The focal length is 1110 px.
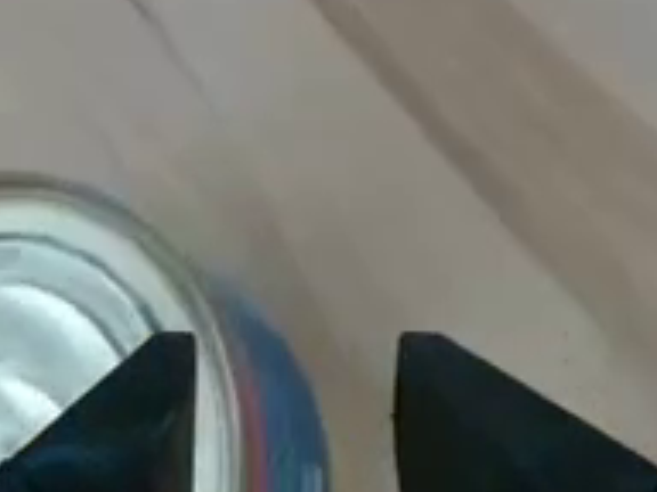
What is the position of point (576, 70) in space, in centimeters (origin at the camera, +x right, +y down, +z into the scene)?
(3.8, -2.8, 17.8)

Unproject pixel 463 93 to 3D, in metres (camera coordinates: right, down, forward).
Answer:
(0.021, -0.025, 0.183)

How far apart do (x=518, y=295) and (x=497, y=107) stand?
0.101 feet

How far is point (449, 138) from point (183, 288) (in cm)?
5.6

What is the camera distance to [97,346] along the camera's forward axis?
151 millimetres

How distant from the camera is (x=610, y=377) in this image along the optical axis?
6.50 inches

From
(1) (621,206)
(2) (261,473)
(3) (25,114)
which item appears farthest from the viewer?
(3) (25,114)

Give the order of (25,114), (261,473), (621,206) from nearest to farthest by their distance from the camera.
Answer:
(261,473), (621,206), (25,114)

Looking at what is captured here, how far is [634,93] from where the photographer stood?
17.4 cm

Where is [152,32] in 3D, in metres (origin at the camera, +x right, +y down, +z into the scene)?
(-0.034, -0.041, 0.207)

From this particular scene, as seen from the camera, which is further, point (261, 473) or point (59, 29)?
point (59, 29)

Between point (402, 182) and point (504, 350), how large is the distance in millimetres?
32

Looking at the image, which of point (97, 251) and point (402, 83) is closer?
point (97, 251)

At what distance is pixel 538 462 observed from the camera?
80mm

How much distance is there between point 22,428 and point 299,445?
4.1cm

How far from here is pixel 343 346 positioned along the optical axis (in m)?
0.180

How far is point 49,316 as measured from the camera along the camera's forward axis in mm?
154

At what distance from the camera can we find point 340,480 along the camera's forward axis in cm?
17.5

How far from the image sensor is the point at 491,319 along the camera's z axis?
0.567 ft

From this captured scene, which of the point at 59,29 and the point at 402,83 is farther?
the point at 59,29

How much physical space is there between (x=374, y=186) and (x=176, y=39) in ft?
0.166

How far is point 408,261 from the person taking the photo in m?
0.180
